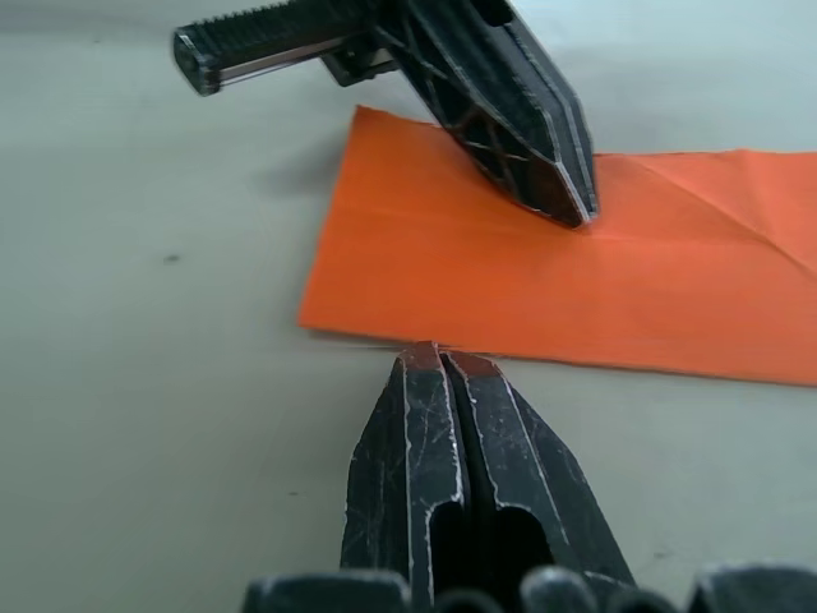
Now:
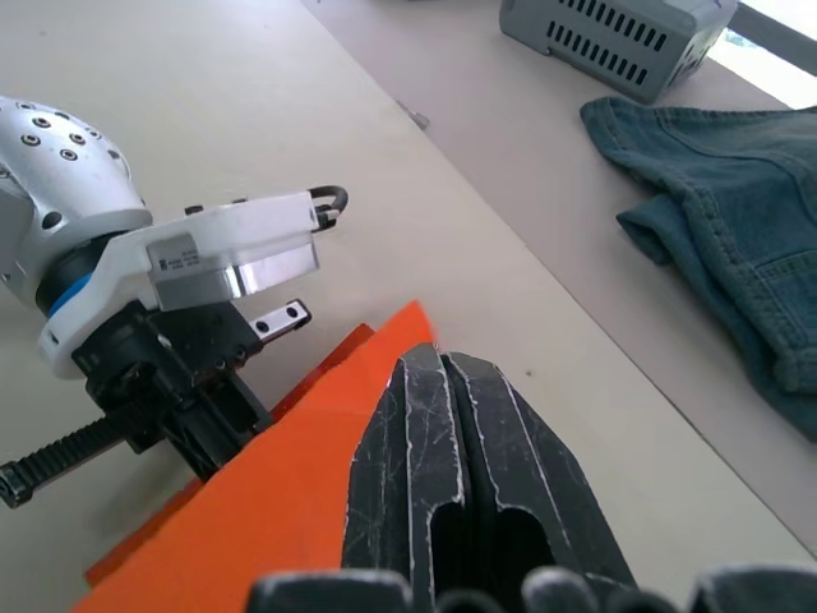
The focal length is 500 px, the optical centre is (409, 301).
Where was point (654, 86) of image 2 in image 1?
out of view
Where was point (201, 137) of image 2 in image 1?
out of view
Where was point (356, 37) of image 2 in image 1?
out of view
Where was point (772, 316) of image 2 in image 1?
out of view
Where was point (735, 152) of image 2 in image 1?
out of view
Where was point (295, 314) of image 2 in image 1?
moved
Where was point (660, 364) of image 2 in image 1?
out of view
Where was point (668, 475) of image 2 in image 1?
out of view
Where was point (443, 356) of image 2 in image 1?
on the gripper
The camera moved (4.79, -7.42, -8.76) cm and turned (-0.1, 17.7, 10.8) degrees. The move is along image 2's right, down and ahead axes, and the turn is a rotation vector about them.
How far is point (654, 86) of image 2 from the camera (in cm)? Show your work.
In image 1: out of view, so can't triangulate
Depth by eye ≈ 46.8 cm
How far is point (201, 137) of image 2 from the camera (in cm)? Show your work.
In image 1: out of view, so can't triangulate
Depth by eye ≈ 33.7 cm
